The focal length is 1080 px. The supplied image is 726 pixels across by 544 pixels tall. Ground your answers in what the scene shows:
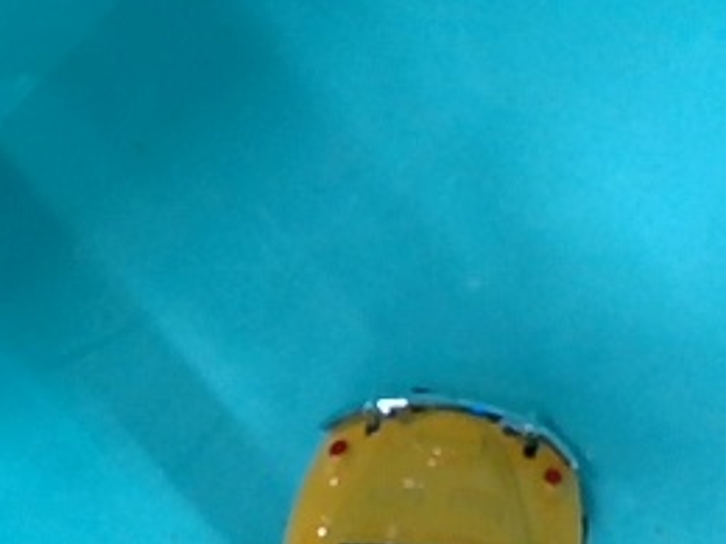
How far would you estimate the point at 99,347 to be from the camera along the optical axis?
0.656ft

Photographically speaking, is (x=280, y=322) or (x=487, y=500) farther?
(x=280, y=322)

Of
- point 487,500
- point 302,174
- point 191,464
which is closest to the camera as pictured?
point 487,500

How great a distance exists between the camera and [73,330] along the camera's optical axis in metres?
0.200

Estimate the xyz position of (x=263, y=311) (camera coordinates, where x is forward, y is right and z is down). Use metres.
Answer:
(0.186, -0.016, 0.007)

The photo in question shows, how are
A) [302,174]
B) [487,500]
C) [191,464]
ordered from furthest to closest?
[191,464] → [302,174] → [487,500]

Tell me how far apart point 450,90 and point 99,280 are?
73 mm

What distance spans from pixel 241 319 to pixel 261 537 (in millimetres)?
43

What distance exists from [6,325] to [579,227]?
107 millimetres

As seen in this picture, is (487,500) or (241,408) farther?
(241,408)

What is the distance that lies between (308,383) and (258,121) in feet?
0.150

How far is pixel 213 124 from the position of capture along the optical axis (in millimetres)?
179

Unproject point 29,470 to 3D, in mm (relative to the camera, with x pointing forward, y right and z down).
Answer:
(214, -63, 38)

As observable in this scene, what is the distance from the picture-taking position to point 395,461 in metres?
0.159

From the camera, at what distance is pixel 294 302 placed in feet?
0.604

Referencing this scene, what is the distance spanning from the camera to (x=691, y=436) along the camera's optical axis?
6.64 inches

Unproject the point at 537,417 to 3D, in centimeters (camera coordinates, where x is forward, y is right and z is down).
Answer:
(17.6, 2.9, 2.4)

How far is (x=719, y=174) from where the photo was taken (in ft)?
0.506

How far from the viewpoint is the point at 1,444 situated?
0.215 m

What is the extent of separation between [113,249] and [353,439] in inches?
2.27

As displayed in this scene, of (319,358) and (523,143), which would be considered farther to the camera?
(319,358)

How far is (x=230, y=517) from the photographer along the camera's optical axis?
20.3cm

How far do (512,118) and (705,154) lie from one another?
29 millimetres
